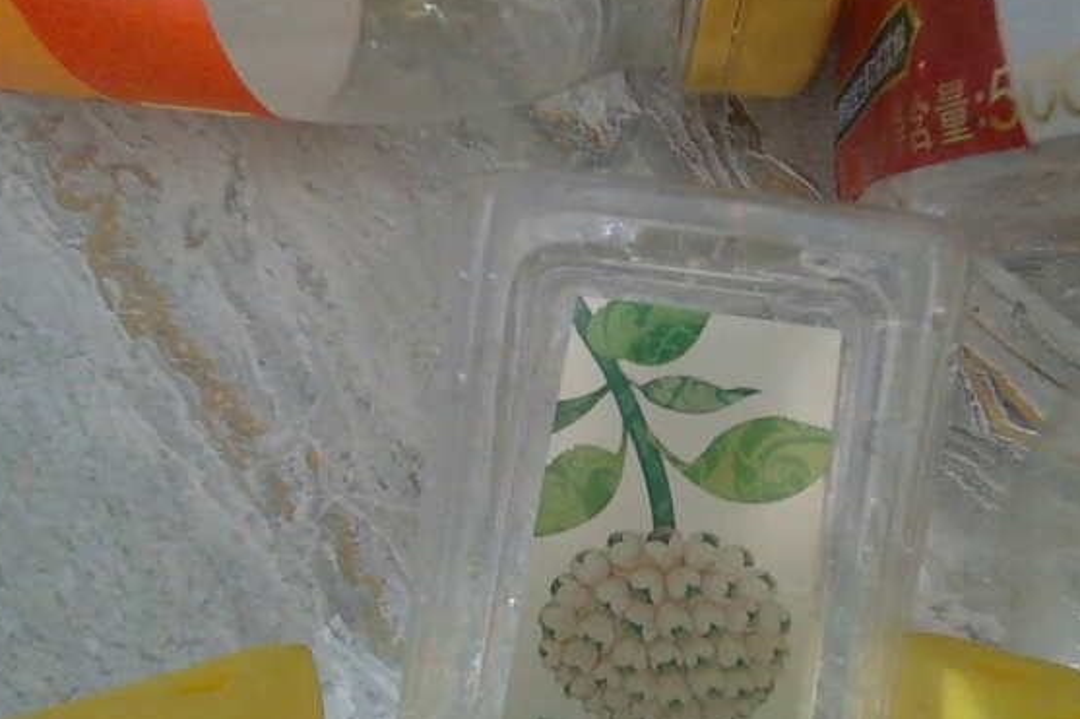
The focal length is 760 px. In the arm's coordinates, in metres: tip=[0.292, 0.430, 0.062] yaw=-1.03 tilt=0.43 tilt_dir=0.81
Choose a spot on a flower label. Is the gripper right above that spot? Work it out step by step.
Flower label: pixel (679, 564)
Where the gripper would land: (602, 676)
Offset right in the image ≈ 0.010 m
Offset up in the image ≈ 0.019 m
Image right, in the arm's axes = (cos(yaw), sin(yaw)) = (cos(-1.03), sin(-1.03)) = (0.515, -0.857)
Image up, in the arm's axes = (-sin(yaw), cos(yaw)) = (0.857, 0.515)
Move = offset right * image right + offset up * image up = 0.010 * (0.515, -0.857) + 0.019 * (0.857, 0.515) = (0.021, 0.001) m
Target = tip + move = (0.292, 0.430) + (0.021, 0.001) = (0.313, 0.431) m
Distance to move = sqrt(0.021^2 + 0.001^2) = 0.021 m
Lined up (within 0.02 m)? 0.021 >= 0.02, so no
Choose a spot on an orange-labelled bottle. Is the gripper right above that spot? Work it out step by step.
Orange-labelled bottle: pixel (262, 12)
Where the gripper would land: (602, 676)
Offset right in the image ≈ -0.038 m
Offset up in the image ≈ 0.081 m
Image right, in the arm's axes = (cos(yaw), sin(yaw)) = (cos(-1.03), sin(-1.03)) = (0.515, -0.857)
Image up, in the arm's axes = (-sin(yaw), cos(yaw)) = (0.857, 0.515)
Move = offset right * image right + offset up * image up = -0.038 * (0.515, -0.857) + 0.081 * (0.857, 0.515) = (0.050, 0.074) m
Target = tip + move = (0.292, 0.430) + (0.050, 0.074) = (0.342, 0.504) m
Distance to move = sqrt(0.050^2 + 0.074^2) = 0.089 m
Lined up (within 0.02 m)? 0.089 >= 0.02, so no
